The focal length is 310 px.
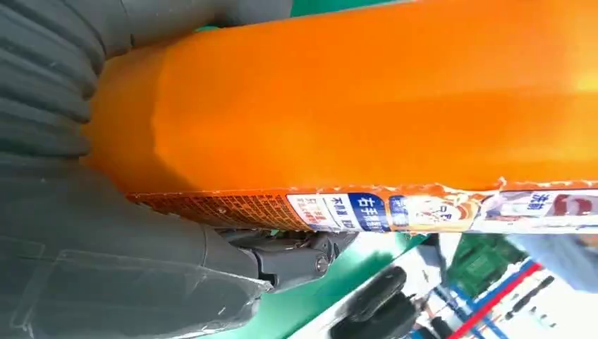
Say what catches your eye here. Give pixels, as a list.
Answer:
- palm [106, 234]

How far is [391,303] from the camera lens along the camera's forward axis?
0.87 meters

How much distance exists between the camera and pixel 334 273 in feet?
2.16

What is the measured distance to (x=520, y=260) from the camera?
2398 millimetres

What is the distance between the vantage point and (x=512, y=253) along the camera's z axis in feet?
7.98
